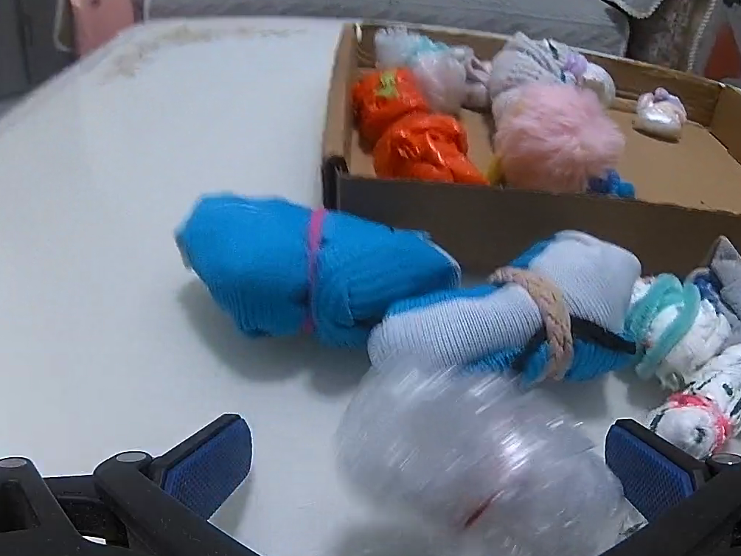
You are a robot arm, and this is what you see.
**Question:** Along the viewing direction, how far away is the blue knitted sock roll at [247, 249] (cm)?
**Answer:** 16.9cm

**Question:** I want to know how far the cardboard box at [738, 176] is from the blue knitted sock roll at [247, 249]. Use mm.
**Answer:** 361mm

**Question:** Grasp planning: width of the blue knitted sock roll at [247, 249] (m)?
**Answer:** 0.038m

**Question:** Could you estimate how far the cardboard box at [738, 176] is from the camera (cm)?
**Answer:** 36.7cm

